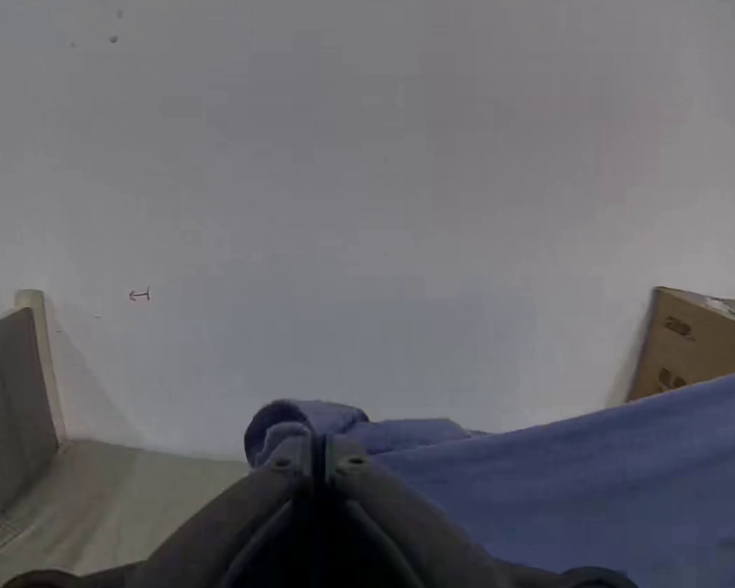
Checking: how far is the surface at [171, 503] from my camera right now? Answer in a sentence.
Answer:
The camera sees the surface at [171, 503] at a depth of 66 centimetres.
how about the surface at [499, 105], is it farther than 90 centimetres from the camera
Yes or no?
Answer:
No.
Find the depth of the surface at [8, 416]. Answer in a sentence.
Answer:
The surface at [8, 416] lies at roughly 54 centimetres from the camera.
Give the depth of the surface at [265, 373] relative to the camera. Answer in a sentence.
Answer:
The surface at [265, 373] lies at roughly 80 centimetres from the camera.
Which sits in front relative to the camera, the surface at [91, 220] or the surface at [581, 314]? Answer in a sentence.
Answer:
Between the surface at [91, 220] and the surface at [581, 314], the one that comes first in depth is the surface at [91, 220].
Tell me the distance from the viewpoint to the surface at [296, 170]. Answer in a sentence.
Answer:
The estimated depth of the surface at [296, 170] from the camera is 71 centimetres.
